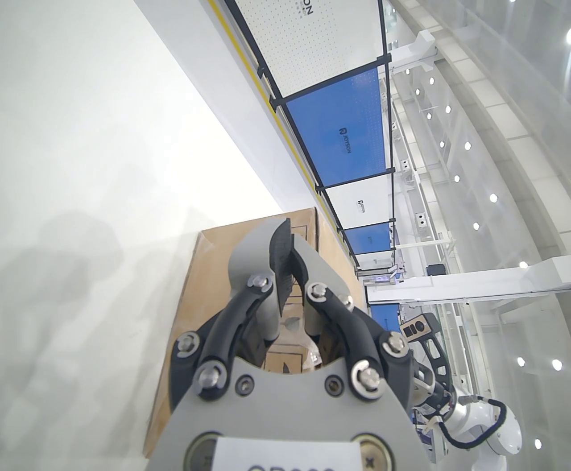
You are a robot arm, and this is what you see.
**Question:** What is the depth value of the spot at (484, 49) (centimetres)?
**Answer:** roughly 540.8 centimetres

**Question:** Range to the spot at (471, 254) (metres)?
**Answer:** roughly 6.606 metres

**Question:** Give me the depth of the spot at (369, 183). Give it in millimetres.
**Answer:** roughly 3318 millimetres

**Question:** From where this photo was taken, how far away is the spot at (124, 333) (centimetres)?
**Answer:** roughly 18.2 centimetres

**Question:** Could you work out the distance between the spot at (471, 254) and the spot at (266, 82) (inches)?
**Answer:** roughly 307.9 inches

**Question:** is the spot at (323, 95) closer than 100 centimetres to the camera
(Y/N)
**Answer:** N

